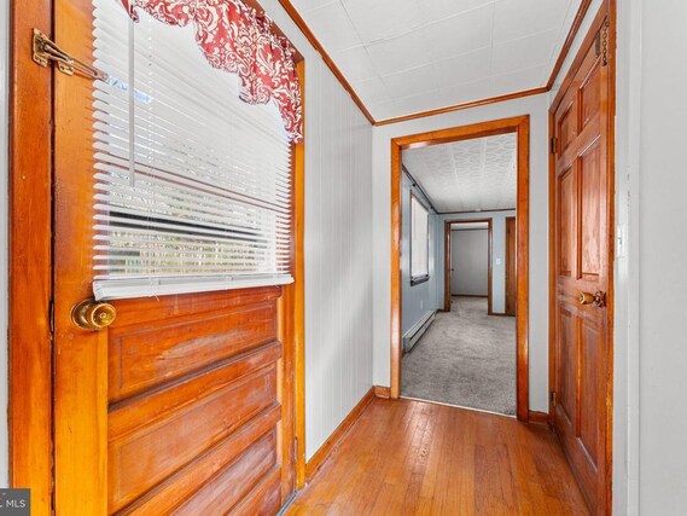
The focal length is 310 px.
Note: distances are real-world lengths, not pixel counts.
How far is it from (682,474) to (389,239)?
201 cm

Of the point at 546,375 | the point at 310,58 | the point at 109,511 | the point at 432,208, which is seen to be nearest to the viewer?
the point at 109,511

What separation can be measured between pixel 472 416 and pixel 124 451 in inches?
88.1

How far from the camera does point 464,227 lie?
9447 millimetres

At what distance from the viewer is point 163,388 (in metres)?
0.88

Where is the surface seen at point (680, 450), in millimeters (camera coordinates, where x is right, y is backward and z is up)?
(886, -846, -507)

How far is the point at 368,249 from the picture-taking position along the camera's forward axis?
2601 millimetres

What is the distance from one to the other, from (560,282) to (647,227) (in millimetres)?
1076

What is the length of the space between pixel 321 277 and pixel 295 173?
0.61 meters

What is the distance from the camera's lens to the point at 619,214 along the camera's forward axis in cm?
113

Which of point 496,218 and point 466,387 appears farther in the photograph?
point 496,218

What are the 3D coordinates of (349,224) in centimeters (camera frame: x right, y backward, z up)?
(4, -220, 24)

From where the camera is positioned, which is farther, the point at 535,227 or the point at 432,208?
the point at 432,208

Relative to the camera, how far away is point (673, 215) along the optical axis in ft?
2.89

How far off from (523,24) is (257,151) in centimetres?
150

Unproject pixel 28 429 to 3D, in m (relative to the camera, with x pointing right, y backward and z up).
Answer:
(-0.63, -0.59, -0.34)

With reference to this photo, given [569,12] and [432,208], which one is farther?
[432,208]

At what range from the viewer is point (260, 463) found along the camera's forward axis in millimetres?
1289

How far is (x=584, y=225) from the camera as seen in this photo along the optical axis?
1568 millimetres

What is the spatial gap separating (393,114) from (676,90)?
1.87m

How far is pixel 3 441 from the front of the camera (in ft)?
1.84

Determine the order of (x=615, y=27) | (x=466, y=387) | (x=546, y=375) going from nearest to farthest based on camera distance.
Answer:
1. (x=615, y=27)
2. (x=546, y=375)
3. (x=466, y=387)

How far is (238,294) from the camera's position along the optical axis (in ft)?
3.84
